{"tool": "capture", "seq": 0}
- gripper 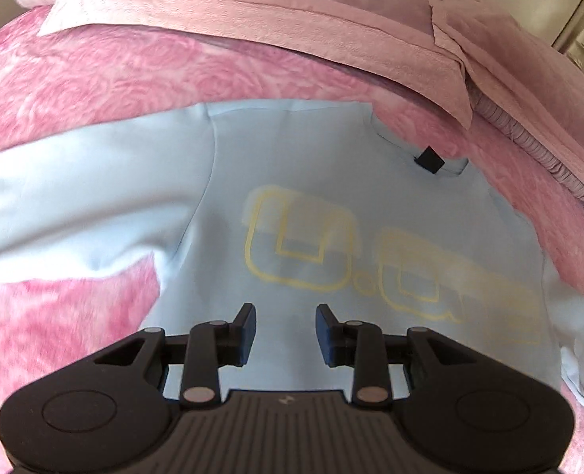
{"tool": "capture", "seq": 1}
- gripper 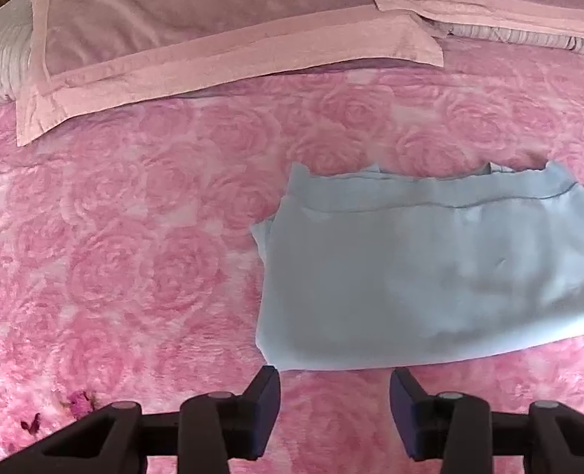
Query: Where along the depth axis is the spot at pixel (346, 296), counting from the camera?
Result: 0.44 m
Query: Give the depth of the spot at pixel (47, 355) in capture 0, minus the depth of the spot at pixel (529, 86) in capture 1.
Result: -0.55 m
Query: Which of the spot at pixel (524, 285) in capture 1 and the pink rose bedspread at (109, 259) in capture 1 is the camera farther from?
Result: the pink rose bedspread at (109, 259) in capture 1
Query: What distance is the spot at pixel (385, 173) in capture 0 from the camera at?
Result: 0.31 m
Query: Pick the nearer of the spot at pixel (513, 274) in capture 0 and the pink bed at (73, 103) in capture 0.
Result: the pink bed at (73, 103) in capture 0
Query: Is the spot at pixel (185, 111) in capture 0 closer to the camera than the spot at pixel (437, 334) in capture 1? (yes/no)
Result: yes
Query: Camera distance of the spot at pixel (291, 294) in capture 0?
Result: 0.21 m
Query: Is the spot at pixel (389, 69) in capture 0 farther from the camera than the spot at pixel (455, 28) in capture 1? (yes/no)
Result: no
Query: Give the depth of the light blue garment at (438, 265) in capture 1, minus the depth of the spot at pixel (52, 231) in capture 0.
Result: 0.29 m
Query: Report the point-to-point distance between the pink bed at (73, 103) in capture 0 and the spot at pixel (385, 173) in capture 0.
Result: 0.38 m
